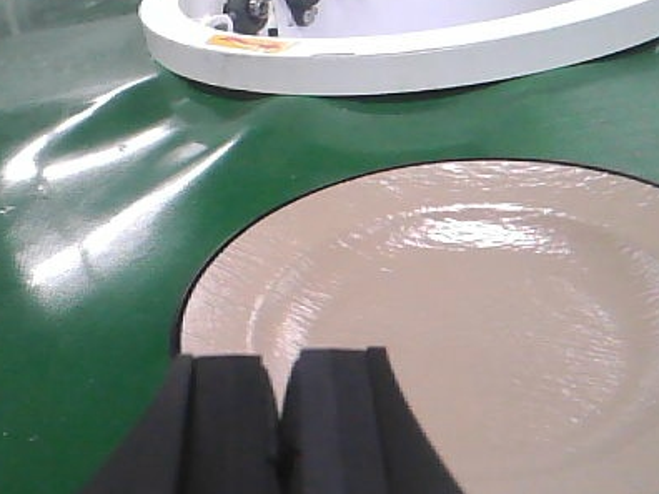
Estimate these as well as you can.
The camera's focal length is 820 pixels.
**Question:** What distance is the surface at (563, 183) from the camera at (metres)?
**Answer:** 0.37 metres

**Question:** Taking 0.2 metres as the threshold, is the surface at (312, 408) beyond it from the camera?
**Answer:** No

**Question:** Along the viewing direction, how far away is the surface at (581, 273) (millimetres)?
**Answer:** 337 millimetres

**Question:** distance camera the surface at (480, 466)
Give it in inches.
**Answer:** 10 inches

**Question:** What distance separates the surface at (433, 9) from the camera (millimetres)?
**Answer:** 1104 millimetres

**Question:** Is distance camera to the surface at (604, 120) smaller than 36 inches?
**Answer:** Yes

